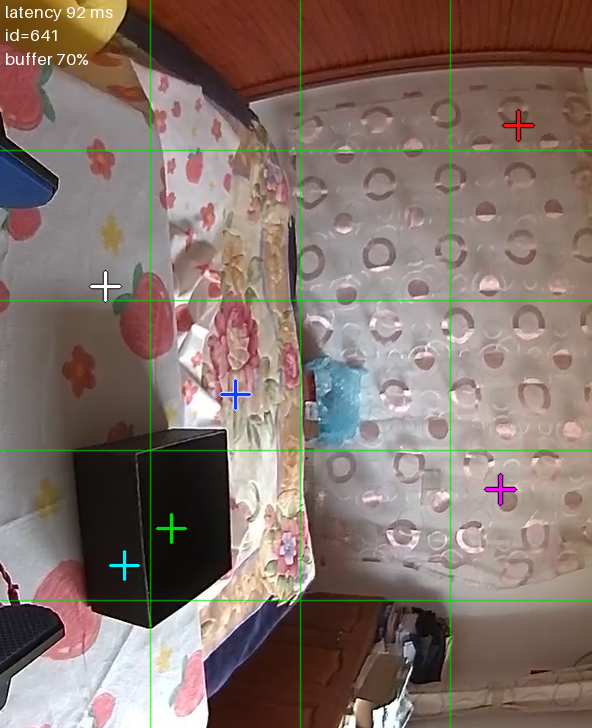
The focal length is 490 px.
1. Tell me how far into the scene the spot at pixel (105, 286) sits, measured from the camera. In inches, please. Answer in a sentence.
The picture puts the spot at pixel (105, 286) at a depth of 14.0 inches.
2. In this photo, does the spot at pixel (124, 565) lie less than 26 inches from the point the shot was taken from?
yes
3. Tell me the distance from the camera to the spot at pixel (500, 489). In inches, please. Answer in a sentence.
From where the picture was taken, the spot at pixel (500, 489) is about 79.6 inches away.
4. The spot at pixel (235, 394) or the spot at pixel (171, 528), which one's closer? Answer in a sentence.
In the depth comparison of the spot at pixel (171, 528) and the spot at pixel (235, 394), the closer one is the spot at pixel (171, 528).
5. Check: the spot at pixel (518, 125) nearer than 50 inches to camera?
no
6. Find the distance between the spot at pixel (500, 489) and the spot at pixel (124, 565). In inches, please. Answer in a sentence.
Taking depth into account, the spot at pixel (500, 489) and the spot at pixel (124, 565) are 81.1 inches apart.
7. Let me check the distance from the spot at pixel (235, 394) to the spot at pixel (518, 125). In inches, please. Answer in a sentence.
Measured point to point, the spot at pixel (235, 394) and the spot at pixel (518, 125) are 70.1 inches apart.
